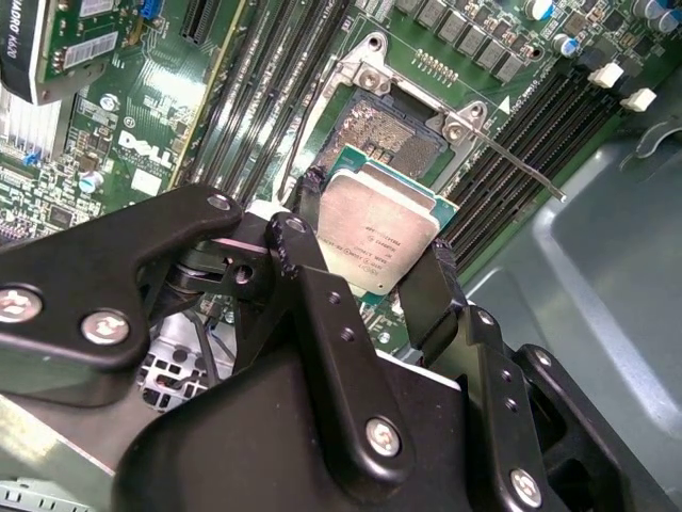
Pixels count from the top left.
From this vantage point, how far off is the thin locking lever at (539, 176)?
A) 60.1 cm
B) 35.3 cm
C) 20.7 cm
C) 20.7 cm
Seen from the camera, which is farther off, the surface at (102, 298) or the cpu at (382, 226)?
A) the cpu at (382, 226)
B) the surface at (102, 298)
A) the cpu at (382, 226)
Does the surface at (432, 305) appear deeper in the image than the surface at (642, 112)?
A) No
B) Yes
A) No
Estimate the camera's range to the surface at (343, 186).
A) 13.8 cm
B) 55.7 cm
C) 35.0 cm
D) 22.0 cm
A) 13.8 cm
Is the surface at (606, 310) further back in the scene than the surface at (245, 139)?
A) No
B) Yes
A) No
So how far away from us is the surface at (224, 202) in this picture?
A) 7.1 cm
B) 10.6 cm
B) 10.6 cm
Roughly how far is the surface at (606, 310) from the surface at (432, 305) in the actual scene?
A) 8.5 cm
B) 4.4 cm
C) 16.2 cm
A) 8.5 cm
